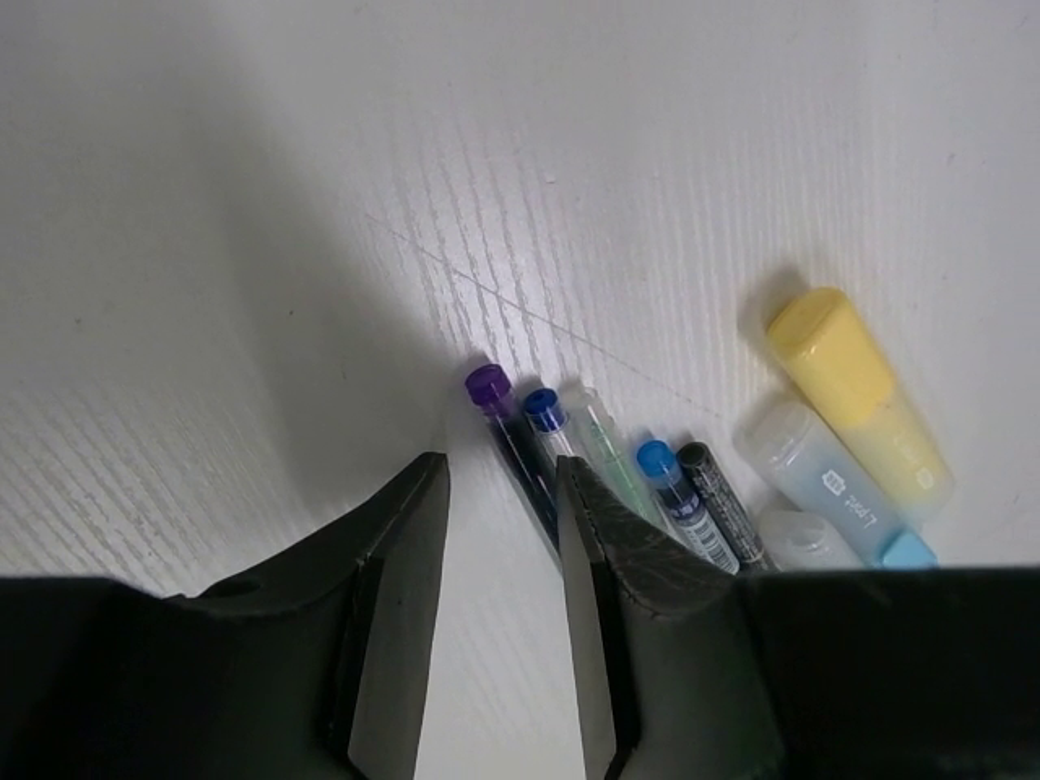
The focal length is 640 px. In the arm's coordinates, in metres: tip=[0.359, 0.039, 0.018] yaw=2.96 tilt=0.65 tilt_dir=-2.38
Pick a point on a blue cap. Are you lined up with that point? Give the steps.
Blue cap: at (543, 410)
Going straight down, the gripper lands at: (488, 455)
Offset right in the picture ≈ 0.012 m
Offset up in the picture ≈ 0.012 m
Picture right, in the arm's axes = (cos(yaw), sin(yaw)) = (cos(2.96), sin(2.96)) = (-0.984, 0.181)
Picture up, in the arm's axes = (-sin(yaw), cos(yaw)) = (-0.181, -0.984)
Move = offset right * picture right + offset up * picture up = 0.012 * (-0.984, 0.181) + 0.012 * (-0.181, -0.984) = (-0.014, -0.010) m
Goal = tip + move = (0.359, 0.039) + (-0.014, -0.010) = (0.345, 0.029) m
Length of the move = sqrt((-0.014)^2 + (-0.010)^2) = 0.017 m
Lined up (within 0.02 m)? 0.017 < 0.02, so yes
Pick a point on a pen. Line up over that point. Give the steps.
Pen: at (489, 389)
Going straight down, the gripper lands at: (488, 455)
Offset right in the picture ≈ -0.002 m
Offset up in the picture ≈ 0.020 m
Picture right, in the arm's axes = (cos(yaw), sin(yaw)) = (cos(2.96), sin(2.96)) = (-0.984, 0.181)
Picture up, in the arm's axes = (-sin(yaw), cos(yaw)) = (-0.181, -0.984)
Move = offset right * picture right + offset up * picture up = -0.002 * (-0.984, 0.181) + 0.020 * (-0.181, -0.984) = (-0.002, -0.020) m
Goal = tip + move = (0.359, 0.039) + (-0.002, -0.020) = (0.357, 0.019) m
Length of the move = sqrt((-0.002)^2 + (-0.020)^2) = 0.02010 m
Lined up before moving (within 0.02 m)? 0.02010 >= 0.02, so no
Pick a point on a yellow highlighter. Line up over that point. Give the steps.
Yellow highlighter: at (821, 342)
Going straight down, the gripper lands at: (488, 455)
Offset right in the picture ≈ 0.085 m
Offset up in the picture ≈ 0.023 m
Picture right, in the arm's axes = (cos(yaw), sin(yaw)) = (cos(2.96), sin(2.96)) = (-0.984, 0.181)
Picture up, in the arm's axes = (-sin(yaw), cos(yaw)) = (-0.181, -0.984)
Move = offset right * picture right + offset up * picture up = 0.085 * (-0.984, 0.181) + 0.023 * (-0.181, -0.984) = (-0.088, -0.007) m
Goal = tip + move = (0.359, 0.039) + (-0.088, -0.007) = (0.271, 0.032) m
Length of the move = sqrt((-0.088)^2 + (-0.007)^2) = 0.088 m
Lined up before moving (within 0.02 m)? 0.088 >= 0.02, so no
